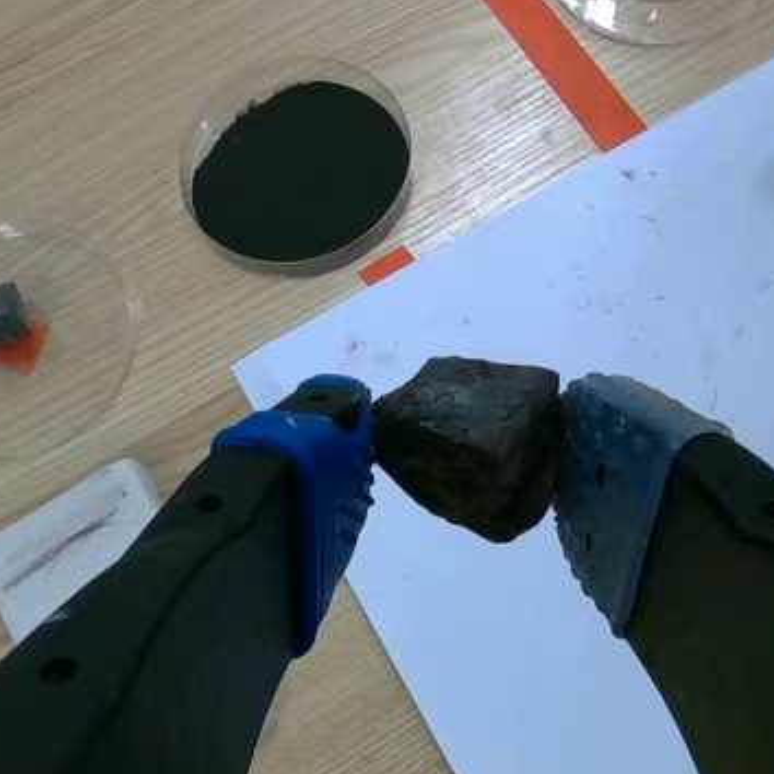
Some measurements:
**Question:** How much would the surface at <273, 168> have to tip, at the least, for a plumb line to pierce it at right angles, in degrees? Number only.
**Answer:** 2

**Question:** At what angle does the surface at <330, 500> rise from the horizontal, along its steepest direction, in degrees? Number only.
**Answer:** 82

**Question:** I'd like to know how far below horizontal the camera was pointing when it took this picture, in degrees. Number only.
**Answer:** 70

